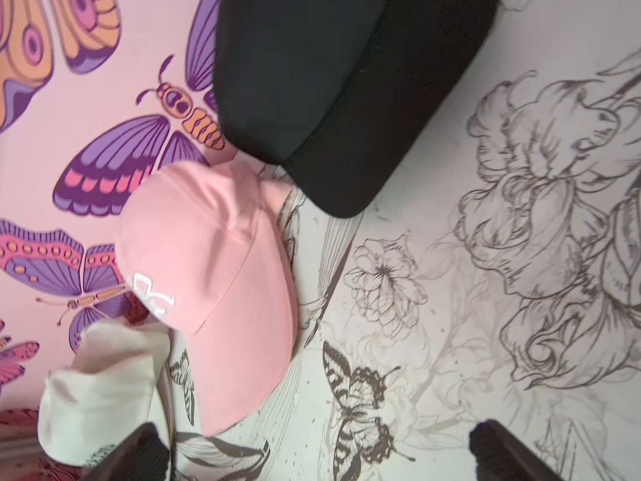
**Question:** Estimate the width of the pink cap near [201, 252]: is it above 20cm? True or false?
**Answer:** false

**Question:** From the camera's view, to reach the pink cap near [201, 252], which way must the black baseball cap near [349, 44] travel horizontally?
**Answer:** left

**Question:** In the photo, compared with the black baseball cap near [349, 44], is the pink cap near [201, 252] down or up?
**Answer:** down

